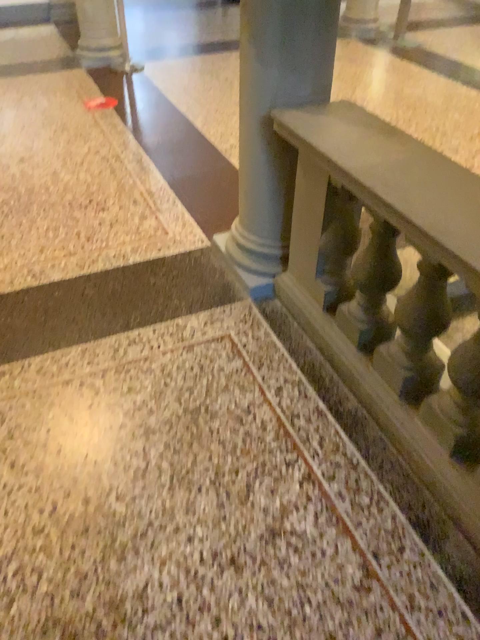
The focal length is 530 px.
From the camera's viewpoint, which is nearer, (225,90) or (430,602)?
(430,602)

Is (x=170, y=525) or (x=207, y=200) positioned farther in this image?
(x=207, y=200)

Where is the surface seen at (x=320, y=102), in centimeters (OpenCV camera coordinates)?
(33, -85, 216)

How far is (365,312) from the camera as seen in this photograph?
203cm

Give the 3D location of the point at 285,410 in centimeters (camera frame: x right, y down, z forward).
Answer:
(18, 38, 208)

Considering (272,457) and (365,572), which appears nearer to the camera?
(365,572)

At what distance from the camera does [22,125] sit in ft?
14.8

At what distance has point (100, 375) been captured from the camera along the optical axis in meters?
2.22

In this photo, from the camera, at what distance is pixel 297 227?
2.22 metres

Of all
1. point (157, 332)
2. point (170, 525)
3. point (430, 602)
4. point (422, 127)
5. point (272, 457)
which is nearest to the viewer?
point (430, 602)

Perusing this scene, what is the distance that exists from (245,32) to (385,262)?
1.09 m

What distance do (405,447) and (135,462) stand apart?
95 cm

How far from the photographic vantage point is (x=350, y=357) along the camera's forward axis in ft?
6.91

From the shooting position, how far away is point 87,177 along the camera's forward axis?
3.69 m

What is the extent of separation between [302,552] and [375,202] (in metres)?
1.09

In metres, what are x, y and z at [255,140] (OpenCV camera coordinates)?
(0.07, -0.73, 2.26)

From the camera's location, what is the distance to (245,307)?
2.56 m

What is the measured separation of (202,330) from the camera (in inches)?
95.7

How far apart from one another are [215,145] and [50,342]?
2.23 m

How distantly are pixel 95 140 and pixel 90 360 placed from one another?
259 centimetres

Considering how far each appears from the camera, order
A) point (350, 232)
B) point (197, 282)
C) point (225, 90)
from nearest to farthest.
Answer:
point (350, 232)
point (197, 282)
point (225, 90)

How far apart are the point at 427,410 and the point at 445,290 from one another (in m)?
0.41

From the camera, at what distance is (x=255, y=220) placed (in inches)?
99.3
